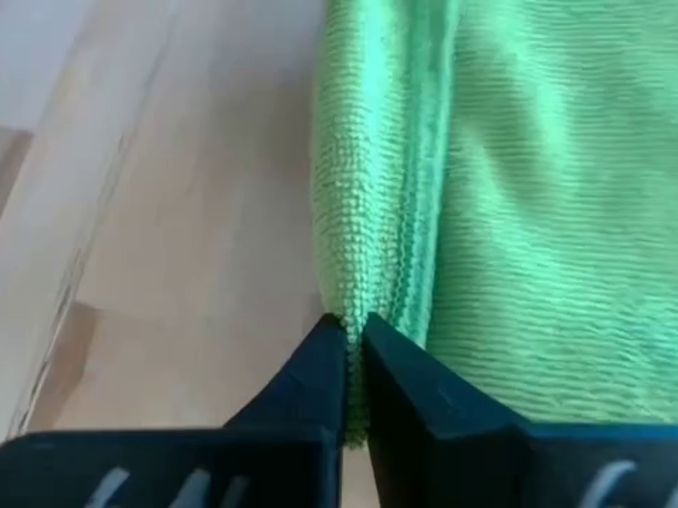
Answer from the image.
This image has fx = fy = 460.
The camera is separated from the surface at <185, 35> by 16.4 cm.
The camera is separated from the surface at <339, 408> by 6.4 cm.
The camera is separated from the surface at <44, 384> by 14.2 cm.
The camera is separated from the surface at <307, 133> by 14.7 cm.
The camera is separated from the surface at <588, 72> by 13.5 cm.
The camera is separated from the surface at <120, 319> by 14.3 cm.
